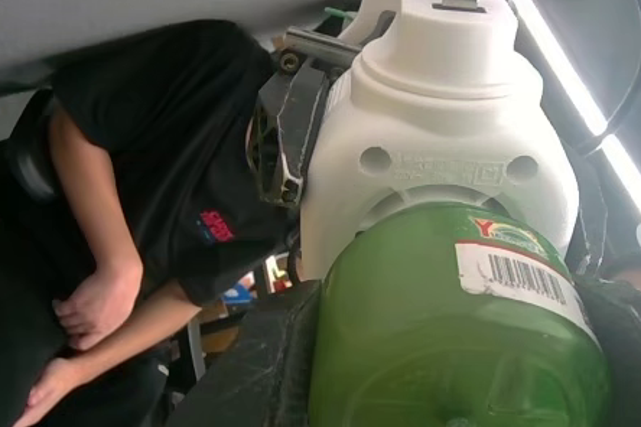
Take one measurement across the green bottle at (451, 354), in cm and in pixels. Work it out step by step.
Actual size ≈ 3.9 cm
Edge pixels: (318, 338), (606, 374)
Size in the image = √((606 − 318)² + (374 − 338)²) = 290 px
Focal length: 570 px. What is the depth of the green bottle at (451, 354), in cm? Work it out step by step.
Distance from the camera = focal length × actual size ÷ size in the image = 570 × 3.9 ÷ 290 = 7.7 cm
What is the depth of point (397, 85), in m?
0.096
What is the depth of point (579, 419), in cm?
7.5
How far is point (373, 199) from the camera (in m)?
0.102
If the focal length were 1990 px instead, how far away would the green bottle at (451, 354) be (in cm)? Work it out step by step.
Distance from the camera = focal length × actual size ÷ size in the image = 1990 × 3.9 ÷ 290 = 26.8 cm
